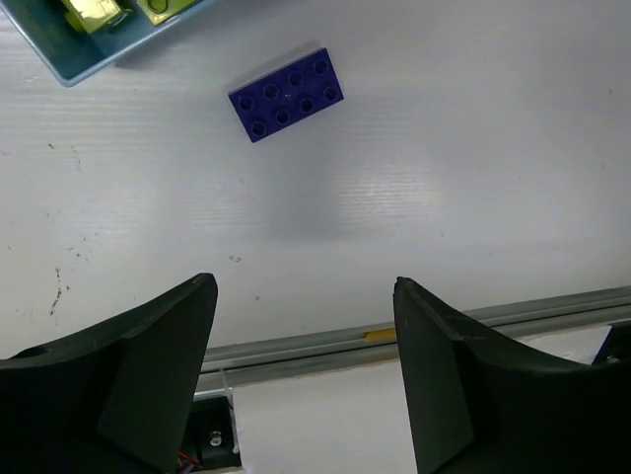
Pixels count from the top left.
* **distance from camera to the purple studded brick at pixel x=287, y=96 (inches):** 9.0
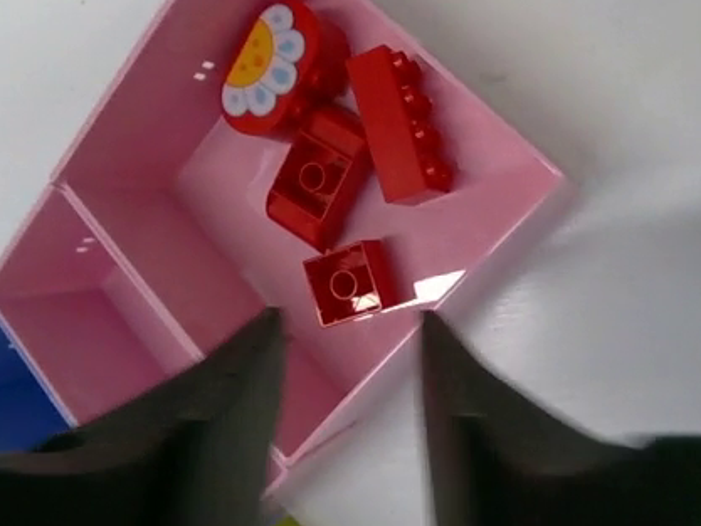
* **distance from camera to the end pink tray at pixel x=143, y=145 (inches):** 12.4
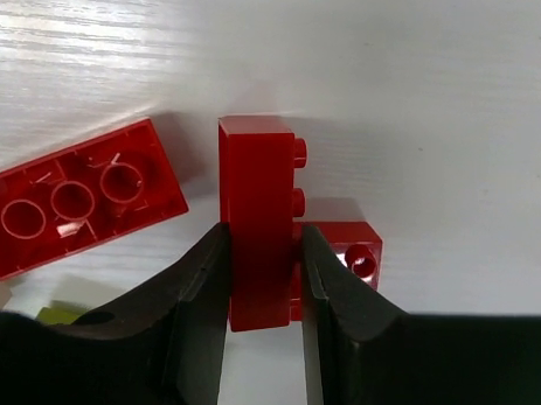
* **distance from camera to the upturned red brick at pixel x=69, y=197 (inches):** 5.6
